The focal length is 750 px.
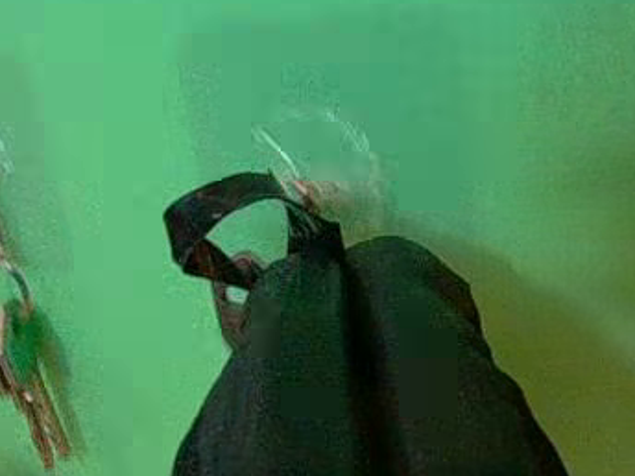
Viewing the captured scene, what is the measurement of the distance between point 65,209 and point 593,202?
112 millimetres

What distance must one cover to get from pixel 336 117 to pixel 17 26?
0.074 m

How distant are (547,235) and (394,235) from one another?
2.3 centimetres

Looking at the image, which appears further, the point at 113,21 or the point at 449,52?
the point at 113,21

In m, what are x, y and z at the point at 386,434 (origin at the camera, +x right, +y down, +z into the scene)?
(0.006, 0.017, 0.067)

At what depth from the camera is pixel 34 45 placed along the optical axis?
0.140 metres

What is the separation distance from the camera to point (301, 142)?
11.2cm

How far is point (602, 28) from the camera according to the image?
0.263 ft

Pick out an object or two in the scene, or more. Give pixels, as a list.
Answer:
- key ring (222,229)
- clear hook (309,165)

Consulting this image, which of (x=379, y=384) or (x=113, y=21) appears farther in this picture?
(x=113, y=21)

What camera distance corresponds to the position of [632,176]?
0.280 ft

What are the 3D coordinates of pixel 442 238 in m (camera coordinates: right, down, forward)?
(0.017, 0.000, 0.105)

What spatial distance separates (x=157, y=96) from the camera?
0.126 metres

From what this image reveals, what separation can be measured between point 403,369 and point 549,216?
0.034m

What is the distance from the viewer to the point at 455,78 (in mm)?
93

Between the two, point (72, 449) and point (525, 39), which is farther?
point (72, 449)

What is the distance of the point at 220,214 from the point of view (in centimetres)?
10.4

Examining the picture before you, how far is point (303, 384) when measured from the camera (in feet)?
0.224
